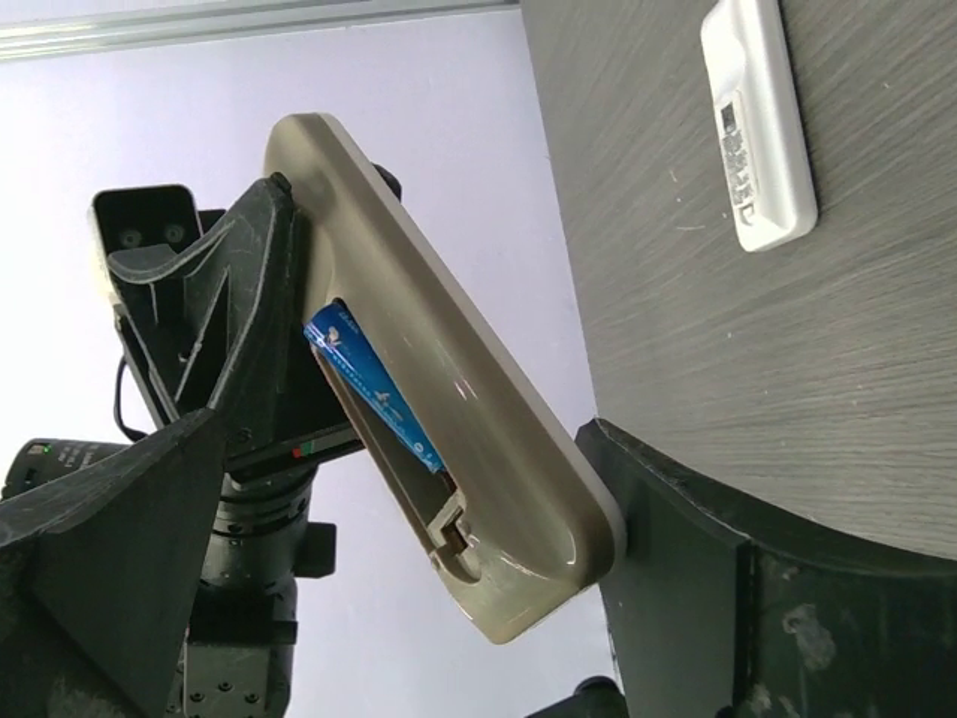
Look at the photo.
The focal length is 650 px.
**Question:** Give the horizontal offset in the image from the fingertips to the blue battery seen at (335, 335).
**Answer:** left by 0.014 metres

